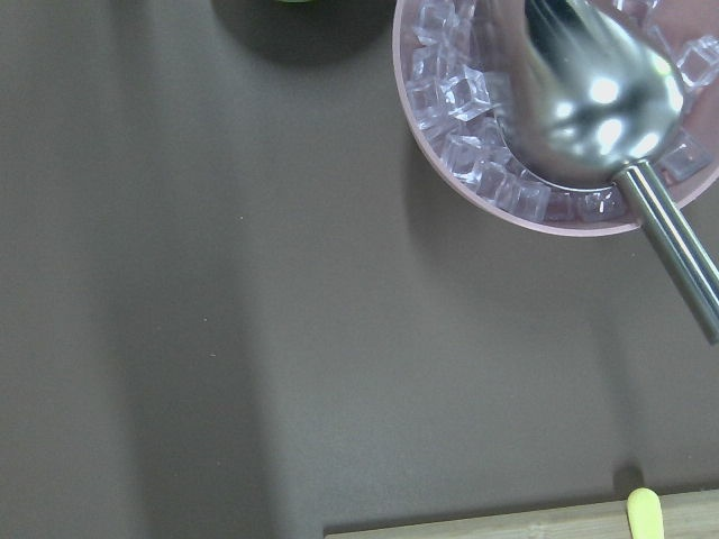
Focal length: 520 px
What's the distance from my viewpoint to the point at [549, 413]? About 37.1 cm
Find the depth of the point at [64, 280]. About 36.3 cm
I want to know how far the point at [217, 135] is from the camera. About 36.6 cm
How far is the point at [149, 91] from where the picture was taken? About 36.5 cm
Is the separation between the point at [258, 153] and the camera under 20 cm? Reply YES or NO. NO
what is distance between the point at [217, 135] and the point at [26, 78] About 13.9 cm
